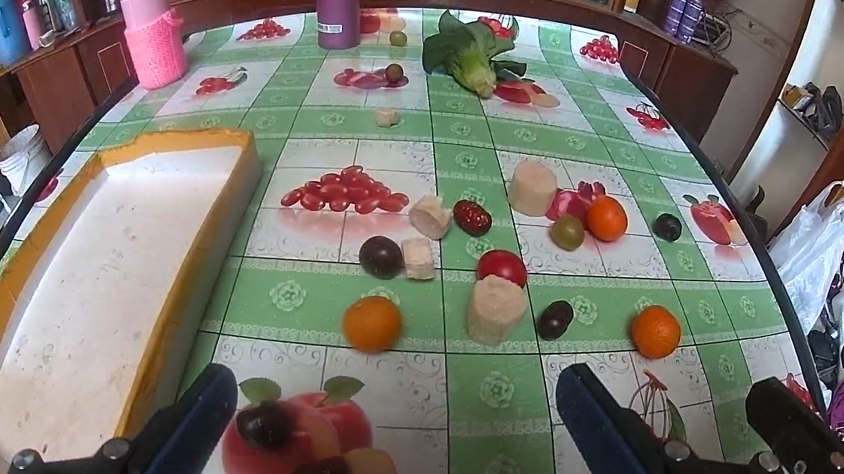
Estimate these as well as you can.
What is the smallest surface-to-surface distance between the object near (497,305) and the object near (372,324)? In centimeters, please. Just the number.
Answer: 3.7
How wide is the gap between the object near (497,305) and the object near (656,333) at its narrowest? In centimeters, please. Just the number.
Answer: 7.8
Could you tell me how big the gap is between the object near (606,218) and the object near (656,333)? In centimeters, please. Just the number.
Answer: 7.3
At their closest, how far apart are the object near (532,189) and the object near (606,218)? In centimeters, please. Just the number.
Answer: 2.9
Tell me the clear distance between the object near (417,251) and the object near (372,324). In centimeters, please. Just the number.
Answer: 2.9
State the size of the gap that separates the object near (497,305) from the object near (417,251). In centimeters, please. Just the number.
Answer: 3.2
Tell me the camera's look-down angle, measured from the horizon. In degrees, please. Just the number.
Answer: 48
